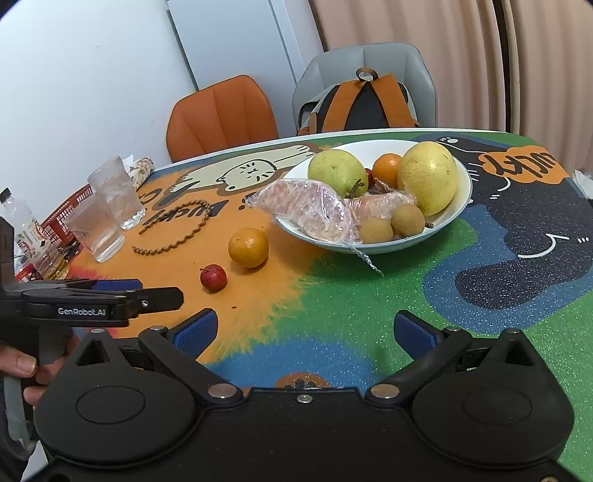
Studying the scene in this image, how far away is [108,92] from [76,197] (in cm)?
46.7

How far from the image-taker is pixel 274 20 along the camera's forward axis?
0.82 m

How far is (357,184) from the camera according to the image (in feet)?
0.82

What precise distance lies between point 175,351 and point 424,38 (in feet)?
5.16

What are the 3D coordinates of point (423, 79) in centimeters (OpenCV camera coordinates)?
(33.3, -46.1, 62.0)

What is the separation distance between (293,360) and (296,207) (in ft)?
0.43

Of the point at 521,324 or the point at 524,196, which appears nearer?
the point at 521,324

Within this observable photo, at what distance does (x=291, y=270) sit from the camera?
0.26 m

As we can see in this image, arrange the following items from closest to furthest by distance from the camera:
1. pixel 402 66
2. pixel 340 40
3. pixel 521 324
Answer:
pixel 521 324 < pixel 402 66 < pixel 340 40

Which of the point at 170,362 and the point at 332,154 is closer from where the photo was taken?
the point at 170,362

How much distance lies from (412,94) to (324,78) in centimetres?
30.2

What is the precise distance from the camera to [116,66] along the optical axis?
711 mm

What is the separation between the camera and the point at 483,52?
91.6 centimetres

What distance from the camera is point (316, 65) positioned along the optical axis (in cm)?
79.3

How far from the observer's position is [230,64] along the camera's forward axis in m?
0.99

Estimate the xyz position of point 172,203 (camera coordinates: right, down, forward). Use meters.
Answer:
(-0.244, -0.076, 0.467)

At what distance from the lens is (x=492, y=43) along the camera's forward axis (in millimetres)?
854

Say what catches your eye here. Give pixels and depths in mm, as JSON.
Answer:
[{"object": "desk", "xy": [371, 297], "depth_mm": 211}]
